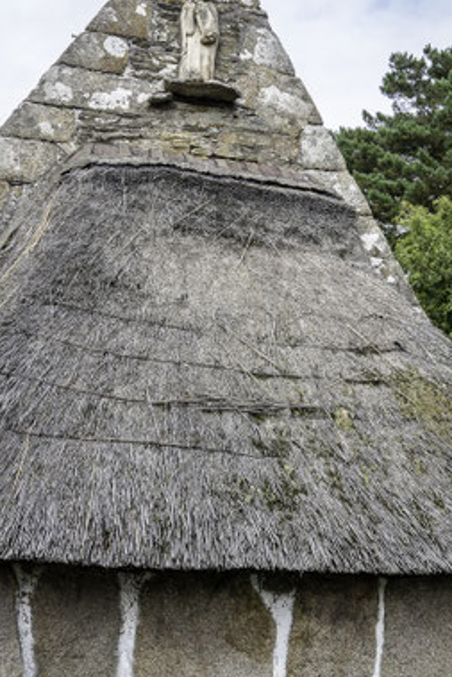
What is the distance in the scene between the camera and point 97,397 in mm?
3428

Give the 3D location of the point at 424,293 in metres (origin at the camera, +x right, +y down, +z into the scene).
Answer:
(3.25, -0.72, 12.91)

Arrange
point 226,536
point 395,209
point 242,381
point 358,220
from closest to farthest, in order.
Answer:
point 226,536 < point 242,381 < point 358,220 < point 395,209

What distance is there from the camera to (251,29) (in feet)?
19.8

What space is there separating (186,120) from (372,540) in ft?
11.4

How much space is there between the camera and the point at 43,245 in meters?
4.21

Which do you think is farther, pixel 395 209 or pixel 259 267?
pixel 395 209

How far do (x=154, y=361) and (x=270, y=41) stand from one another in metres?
3.41

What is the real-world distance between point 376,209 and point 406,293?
1345 centimetres

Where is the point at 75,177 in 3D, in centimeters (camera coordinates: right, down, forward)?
(-91, -96, 472)

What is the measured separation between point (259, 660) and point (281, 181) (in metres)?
3.02

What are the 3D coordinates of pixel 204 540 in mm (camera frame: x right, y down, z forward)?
(-84, 794, 2993)

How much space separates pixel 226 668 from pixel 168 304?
5.97 ft

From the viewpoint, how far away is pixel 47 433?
10.5 feet

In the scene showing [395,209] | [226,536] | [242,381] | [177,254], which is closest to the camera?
[226,536]

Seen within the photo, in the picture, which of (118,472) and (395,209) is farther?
(395,209)

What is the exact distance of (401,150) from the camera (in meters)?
19.5

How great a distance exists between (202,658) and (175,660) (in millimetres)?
119

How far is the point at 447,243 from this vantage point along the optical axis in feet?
42.2

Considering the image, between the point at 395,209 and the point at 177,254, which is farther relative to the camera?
the point at 395,209

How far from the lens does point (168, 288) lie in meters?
4.16

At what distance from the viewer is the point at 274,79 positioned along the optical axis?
5.94 meters

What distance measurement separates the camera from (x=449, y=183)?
17967 millimetres
